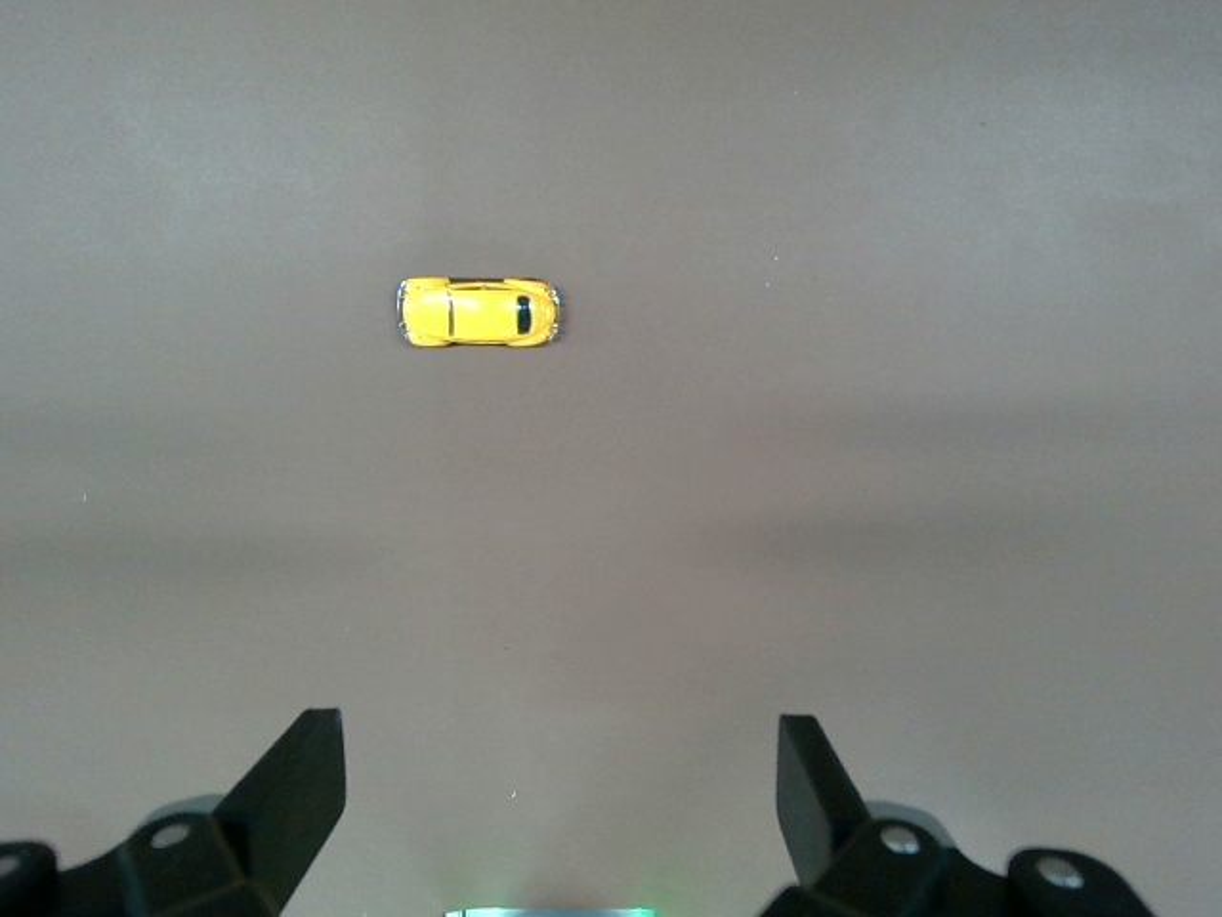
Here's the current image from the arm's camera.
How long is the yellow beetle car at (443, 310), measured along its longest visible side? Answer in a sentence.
It's 0.111 metres long.

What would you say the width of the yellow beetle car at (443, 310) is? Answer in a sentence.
It's about 0.043 metres across.

